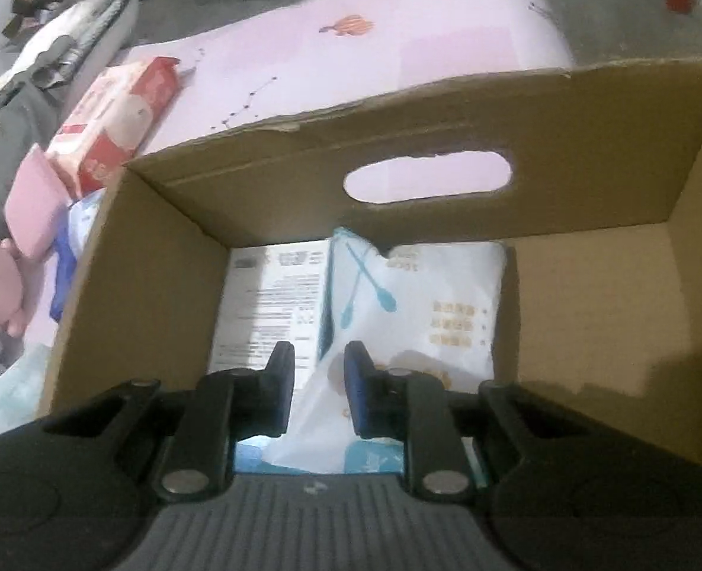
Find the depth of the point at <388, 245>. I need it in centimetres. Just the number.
23.6

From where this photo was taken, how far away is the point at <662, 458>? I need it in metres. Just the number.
0.057

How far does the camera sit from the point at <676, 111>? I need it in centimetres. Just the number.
12.3

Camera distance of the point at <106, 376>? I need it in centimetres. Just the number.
17.1

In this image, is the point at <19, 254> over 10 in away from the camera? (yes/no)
Yes

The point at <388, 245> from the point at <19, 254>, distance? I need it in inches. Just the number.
16.4

